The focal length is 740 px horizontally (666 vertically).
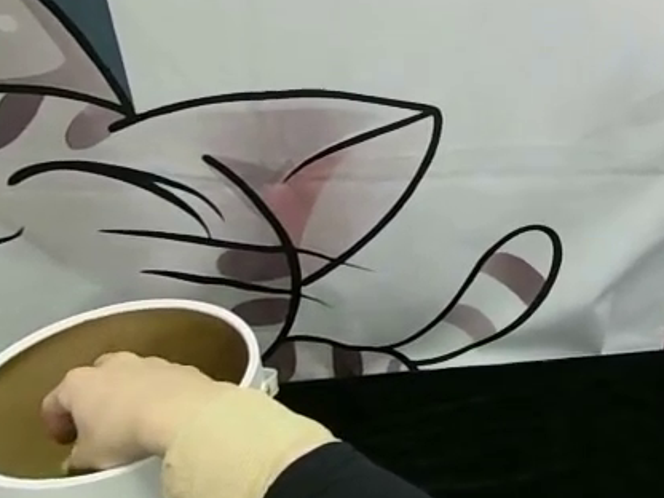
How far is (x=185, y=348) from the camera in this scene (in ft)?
2.134

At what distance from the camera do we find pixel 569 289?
0.734 metres

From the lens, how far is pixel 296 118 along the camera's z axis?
65.1 cm

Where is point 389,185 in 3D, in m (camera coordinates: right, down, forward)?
(0.050, -0.063, 0.677)

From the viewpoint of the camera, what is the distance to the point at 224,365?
2.161ft

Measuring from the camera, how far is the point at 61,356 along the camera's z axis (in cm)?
63.0

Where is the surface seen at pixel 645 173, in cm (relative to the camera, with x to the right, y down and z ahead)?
(28.2, -7.2, 63.8)

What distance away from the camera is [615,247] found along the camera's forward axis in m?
0.693

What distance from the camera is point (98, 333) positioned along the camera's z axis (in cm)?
64.1

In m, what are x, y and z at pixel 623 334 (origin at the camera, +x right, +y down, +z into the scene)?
(0.310, 0.107, 0.778)

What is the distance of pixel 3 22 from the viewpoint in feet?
2.079

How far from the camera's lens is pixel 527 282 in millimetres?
743
